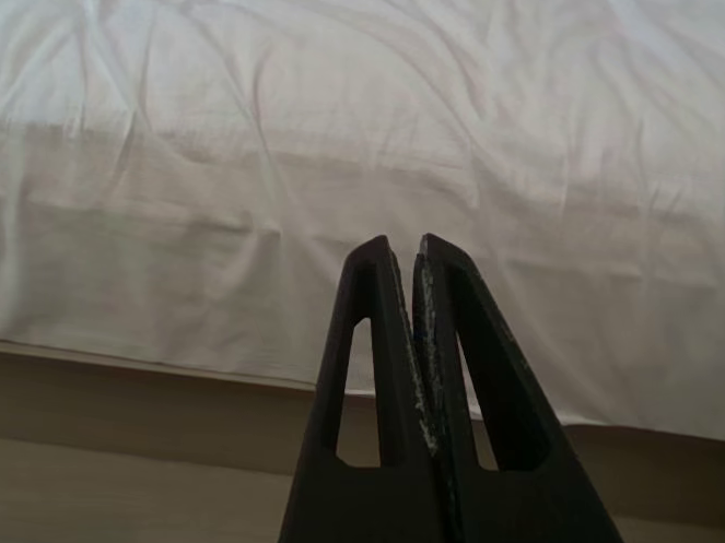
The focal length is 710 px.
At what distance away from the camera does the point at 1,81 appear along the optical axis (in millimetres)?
515

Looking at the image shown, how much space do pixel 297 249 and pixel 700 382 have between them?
0.340 meters

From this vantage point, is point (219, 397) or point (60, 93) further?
point (219, 397)

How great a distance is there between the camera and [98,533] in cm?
85.4

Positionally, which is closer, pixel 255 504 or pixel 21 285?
pixel 21 285

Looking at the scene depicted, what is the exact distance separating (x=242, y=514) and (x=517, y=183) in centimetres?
59.2

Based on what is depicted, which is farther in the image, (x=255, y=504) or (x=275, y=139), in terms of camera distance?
(x=255, y=504)

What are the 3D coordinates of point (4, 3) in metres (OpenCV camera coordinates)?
(-0.282, -0.211, 0.560)

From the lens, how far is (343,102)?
508 mm

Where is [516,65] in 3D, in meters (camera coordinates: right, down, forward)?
(0.116, -0.158, 0.548)

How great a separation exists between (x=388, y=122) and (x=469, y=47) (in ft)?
0.370

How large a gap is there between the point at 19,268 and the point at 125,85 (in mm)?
180

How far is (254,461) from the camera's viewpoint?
0.909 metres

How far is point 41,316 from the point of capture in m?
0.609

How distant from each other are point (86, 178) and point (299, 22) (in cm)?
20.4

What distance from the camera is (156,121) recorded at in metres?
0.502

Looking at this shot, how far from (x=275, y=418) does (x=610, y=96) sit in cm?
50.3

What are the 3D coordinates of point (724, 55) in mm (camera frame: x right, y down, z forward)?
(288, -173, 572)

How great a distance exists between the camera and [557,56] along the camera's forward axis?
21.94 inches

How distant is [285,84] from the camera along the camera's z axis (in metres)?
0.515

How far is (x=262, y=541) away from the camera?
2.802 ft
